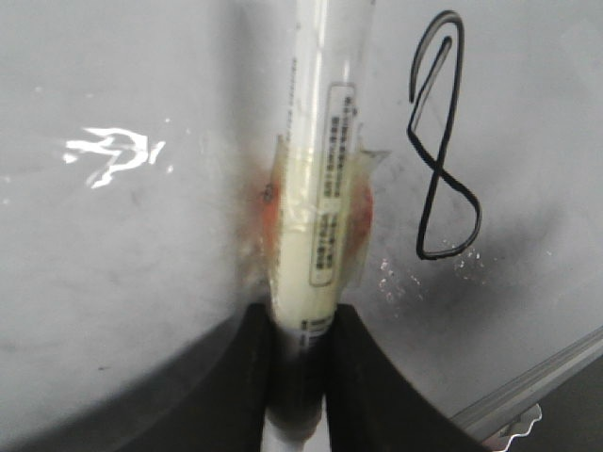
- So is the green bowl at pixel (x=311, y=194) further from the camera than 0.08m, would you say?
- I can't tell, because I don't see any green bowl.
- Guess how far the spot at pixel (x=374, y=114) is from the lens. I need it in m. Tell me briefly.
- Close to 0.144m.
- What distance is the whiteboard at pixel (x=123, y=263) from the camera at, in m? Tell me briefly.
- Around 0.103m.
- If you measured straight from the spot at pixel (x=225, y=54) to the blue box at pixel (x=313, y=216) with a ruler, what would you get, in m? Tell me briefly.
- I don't see a blue box.
